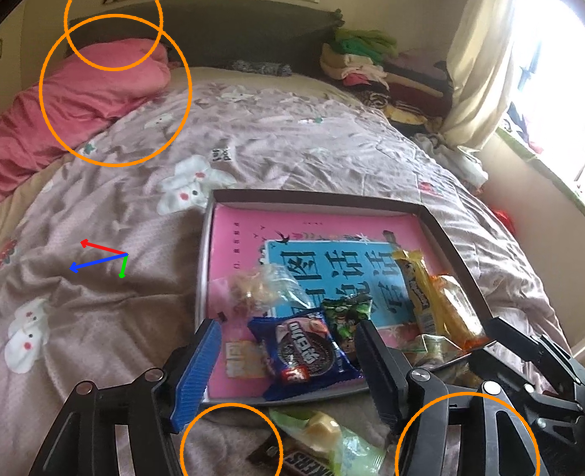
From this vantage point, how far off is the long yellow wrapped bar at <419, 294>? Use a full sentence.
From where the picture was taken, the long yellow wrapped bar at <419, 294> is about 233 mm away.
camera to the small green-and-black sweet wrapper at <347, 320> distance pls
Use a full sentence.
From where the picture was taken, the small green-and-black sweet wrapper at <347, 320> is about 200 mm away.
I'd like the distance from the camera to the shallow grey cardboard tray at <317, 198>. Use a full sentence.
The shallow grey cardboard tray at <317, 198> appears at a camera distance of 322 mm.
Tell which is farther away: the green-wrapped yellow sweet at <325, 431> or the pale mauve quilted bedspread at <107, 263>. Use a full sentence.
Of the green-wrapped yellow sweet at <325, 431> and the pale mauve quilted bedspread at <107, 263>, the camera is farther from the pale mauve quilted bedspread.
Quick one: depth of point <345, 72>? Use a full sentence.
The z-distance from the camera to point <345, 72> is 1396 mm.
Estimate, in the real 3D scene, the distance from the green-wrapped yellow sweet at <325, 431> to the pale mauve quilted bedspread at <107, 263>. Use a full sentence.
Going straight from the green-wrapped yellow sweet at <325, 431> to the pale mauve quilted bedspread at <107, 263> covers 223 mm.
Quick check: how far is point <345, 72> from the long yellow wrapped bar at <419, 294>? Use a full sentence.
The direct distance between point <345, 72> and the long yellow wrapped bar at <419, 294> works out to 1640 mm.
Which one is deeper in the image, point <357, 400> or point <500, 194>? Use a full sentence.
Of point <500, 194> and point <357, 400>, the one farther from the camera is point <500, 194>.
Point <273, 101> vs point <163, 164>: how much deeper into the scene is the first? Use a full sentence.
The depth gap between point <163, 164> and the farther point <273, 101> is 384 mm.
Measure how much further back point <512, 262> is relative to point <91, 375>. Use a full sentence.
Compared with point <91, 375>, point <512, 262> is farther from the lens by 199 mm.
